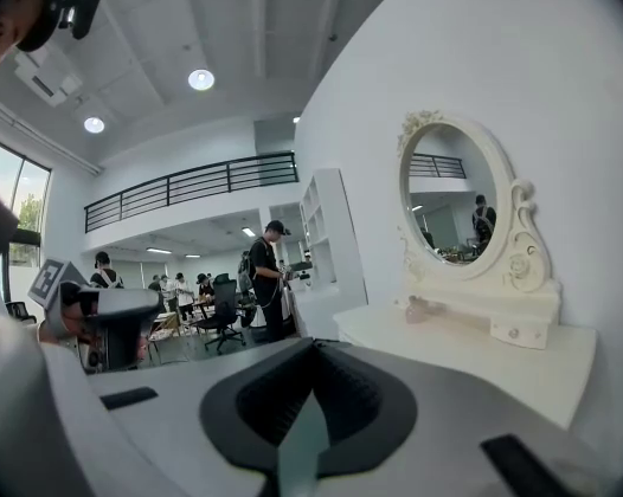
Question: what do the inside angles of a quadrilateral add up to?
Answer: they add up to 360 degrees.

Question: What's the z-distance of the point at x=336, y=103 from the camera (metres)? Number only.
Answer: 1.30

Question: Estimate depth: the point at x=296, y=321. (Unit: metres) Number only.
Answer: 2.35

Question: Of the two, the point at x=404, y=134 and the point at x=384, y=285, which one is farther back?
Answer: point at x=384, y=285

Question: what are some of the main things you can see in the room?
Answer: vanity with oval mirror, shelves, office chair, people, balcony railing

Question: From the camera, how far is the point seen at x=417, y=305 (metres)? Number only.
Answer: 0.64

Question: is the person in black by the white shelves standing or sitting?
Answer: they're standing up.

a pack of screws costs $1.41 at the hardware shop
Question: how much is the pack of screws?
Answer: the pack of screws costs $1.41.

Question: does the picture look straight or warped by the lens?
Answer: it looks warped, with the curved, stretched look of a wide-angle lens.

